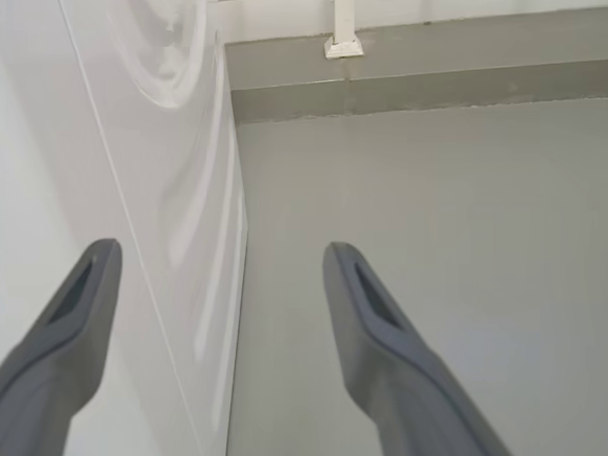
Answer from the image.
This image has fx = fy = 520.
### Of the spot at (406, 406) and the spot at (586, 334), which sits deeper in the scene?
spot at (586, 334)

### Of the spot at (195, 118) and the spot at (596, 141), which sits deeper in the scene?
spot at (596, 141)

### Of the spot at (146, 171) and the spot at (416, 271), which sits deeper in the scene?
spot at (416, 271)

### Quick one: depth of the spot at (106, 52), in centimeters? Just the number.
19.7

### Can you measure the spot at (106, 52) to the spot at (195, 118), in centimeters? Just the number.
17.5

